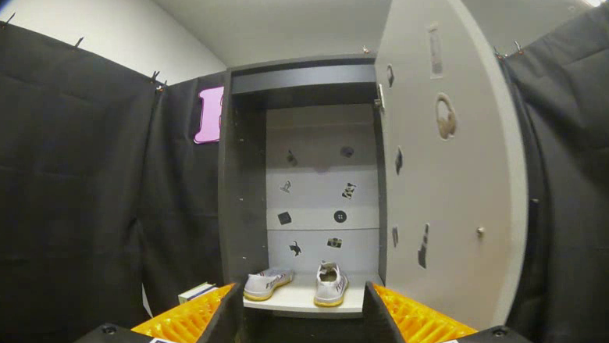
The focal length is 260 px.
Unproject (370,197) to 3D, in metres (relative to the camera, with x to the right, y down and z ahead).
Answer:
(0.199, 0.088, 0.751)

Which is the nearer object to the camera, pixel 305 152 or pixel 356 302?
pixel 356 302

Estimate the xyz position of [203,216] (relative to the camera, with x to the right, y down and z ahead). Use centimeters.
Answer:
(-39.0, 19.1, 91.6)

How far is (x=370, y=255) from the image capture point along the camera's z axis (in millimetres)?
719

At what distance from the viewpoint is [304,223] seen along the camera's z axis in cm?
76.6

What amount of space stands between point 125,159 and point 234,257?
76.4 centimetres

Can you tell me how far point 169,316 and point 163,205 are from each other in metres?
0.990

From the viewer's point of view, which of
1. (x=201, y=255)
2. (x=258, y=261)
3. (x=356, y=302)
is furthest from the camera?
(x=201, y=255)

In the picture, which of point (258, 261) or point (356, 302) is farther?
point (258, 261)

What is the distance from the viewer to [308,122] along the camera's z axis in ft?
2.704

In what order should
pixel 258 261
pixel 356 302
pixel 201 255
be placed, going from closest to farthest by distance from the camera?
pixel 356 302, pixel 258 261, pixel 201 255

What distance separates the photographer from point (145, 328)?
0.075 m

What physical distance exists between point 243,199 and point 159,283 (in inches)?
28.74

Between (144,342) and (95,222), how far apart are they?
1.006 metres

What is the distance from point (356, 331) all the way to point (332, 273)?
0.258 meters

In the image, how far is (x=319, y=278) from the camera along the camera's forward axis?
52.6 cm

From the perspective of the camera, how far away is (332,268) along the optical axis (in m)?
0.595

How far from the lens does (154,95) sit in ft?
3.441

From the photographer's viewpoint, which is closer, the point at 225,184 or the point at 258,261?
the point at 225,184

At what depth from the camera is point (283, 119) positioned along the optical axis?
83.7cm

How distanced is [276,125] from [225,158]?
1.155 ft

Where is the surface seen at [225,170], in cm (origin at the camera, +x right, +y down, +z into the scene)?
(-16.5, -0.3, 51.7)

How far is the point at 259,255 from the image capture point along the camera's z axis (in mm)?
684
